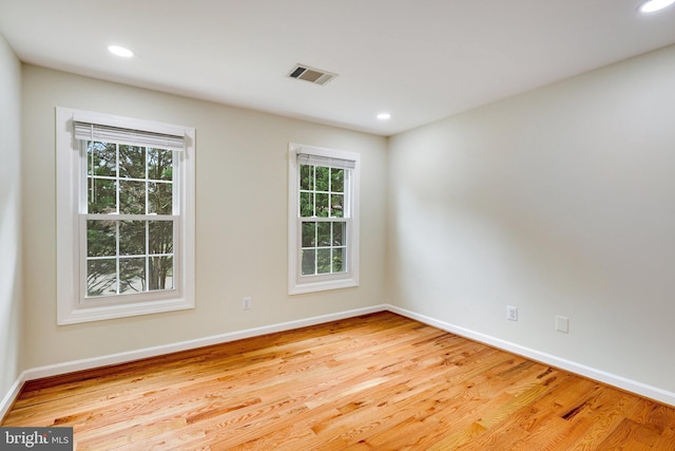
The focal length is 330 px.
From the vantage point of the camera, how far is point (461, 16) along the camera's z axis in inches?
75.0

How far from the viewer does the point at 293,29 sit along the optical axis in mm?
2043

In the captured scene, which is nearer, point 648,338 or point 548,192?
point 648,338

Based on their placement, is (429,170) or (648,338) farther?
(429,170)

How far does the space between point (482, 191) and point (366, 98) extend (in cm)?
150

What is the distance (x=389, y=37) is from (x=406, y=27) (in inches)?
5.4

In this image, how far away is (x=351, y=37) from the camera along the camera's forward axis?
2127 mm

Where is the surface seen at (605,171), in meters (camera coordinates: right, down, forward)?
(2.03, -0.41, 2.50)

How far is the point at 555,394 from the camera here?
235cm

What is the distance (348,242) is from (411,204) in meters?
0.94

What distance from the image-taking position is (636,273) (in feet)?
7.72

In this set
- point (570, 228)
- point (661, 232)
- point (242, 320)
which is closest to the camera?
point (661, 232)

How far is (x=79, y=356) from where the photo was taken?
2691 millimetres

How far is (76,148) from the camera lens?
105 inches

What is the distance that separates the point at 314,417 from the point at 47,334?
2219mm

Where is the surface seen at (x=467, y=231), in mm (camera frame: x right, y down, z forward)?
(1384, 67, 3498)

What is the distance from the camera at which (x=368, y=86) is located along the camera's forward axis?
9.41 feet

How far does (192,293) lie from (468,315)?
2.82 meters

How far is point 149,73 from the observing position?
263 centimetres

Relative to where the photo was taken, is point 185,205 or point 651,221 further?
point 185,205

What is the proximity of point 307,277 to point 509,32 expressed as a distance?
2.97m

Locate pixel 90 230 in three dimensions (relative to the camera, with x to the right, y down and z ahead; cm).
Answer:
(-206, 4, 274)

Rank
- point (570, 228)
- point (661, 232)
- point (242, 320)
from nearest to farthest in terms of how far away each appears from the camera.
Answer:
point (661, 232) → point (570, 228) → point (242, 320)
